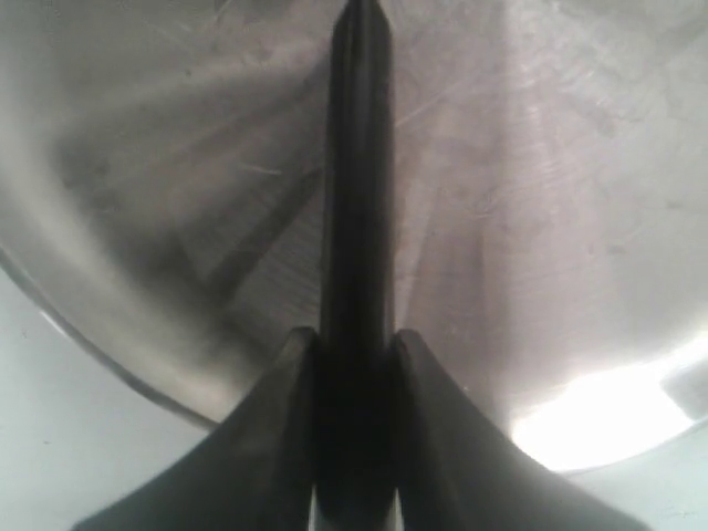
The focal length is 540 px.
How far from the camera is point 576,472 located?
0.161 metres

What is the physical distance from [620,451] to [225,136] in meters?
0.143

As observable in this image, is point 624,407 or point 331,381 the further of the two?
point 624,407

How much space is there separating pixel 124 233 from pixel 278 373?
0.061 meters

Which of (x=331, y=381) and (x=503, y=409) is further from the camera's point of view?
(x=503, y=409)

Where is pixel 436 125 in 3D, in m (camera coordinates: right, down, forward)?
(0.021, -0.028, 0.134)

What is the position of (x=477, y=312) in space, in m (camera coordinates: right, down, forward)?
(0.034, 0.019, 0.147)

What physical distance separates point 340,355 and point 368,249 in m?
0.023

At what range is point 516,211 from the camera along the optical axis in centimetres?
14.1

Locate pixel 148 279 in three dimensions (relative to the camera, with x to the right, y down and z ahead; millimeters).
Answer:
(-51, 10, 136)

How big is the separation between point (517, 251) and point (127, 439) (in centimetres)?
11.4

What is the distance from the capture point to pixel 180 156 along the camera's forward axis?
0.429 ft

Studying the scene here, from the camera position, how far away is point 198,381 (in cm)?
14.3

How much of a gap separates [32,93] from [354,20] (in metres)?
0.074

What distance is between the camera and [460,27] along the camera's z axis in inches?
5.07

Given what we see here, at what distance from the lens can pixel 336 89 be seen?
12.2 centimetres

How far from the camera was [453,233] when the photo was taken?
0.463ft

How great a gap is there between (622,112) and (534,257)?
42 millimetres

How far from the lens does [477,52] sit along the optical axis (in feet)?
0.430

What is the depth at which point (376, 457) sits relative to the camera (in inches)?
4.30
